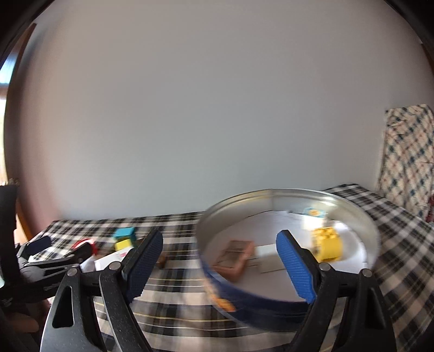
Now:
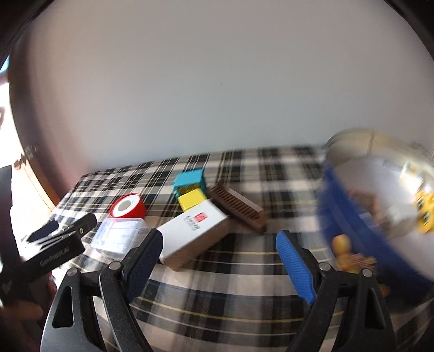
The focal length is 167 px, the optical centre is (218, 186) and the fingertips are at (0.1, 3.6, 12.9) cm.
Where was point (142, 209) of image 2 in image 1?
[95, 250]
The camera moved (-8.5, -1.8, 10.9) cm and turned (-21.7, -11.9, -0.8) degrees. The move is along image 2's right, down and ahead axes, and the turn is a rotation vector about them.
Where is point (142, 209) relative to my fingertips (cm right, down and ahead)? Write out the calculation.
In image 1: (95, 250)
Lens distortion: too large to triangulate
Depth ~ 22.5 cm
Right of the camera ~ -11.2 cm
Down from the camera ~ 3.4 cm
Offset = (right, down, depth) - fingertips = (-11.2, 3.4, 22.5) - (0.1, 3.6, 12.9) = (-11.3, -0.2, 9.6) cm
If I closed now, would that point be between the fingertips? no
